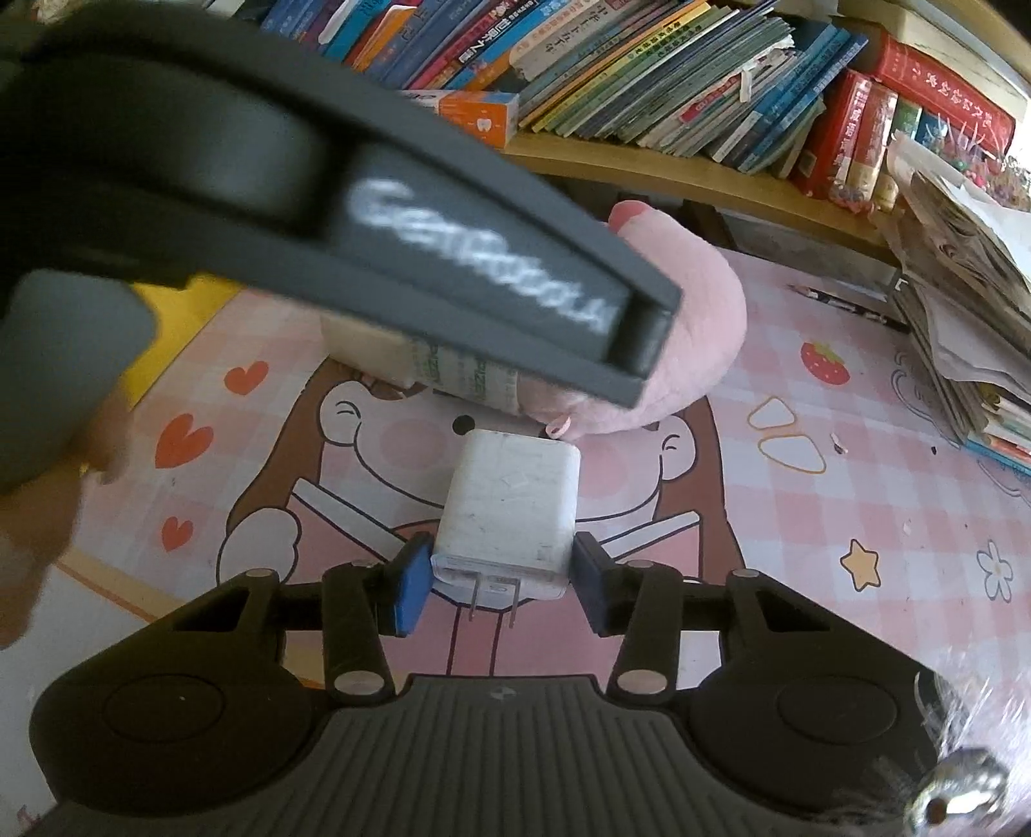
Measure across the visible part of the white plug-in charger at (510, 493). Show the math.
Actual span ≈ 5.7 cm
Edges: (496, 599), (518, 435)
Span in pixels = √((518 - 496)² + (599 - 435)²) = 165 px
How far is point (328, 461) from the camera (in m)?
0.193
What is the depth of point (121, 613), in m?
0.139
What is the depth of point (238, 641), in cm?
5.9
